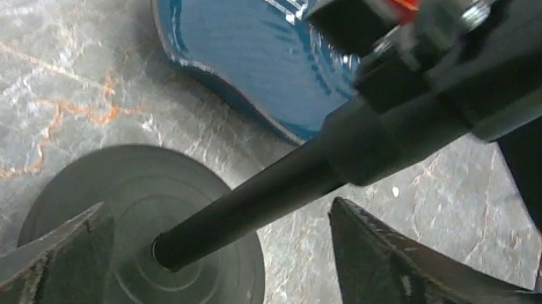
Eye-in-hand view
the stem at (305, 179) distance (gripper tips): 34 mm
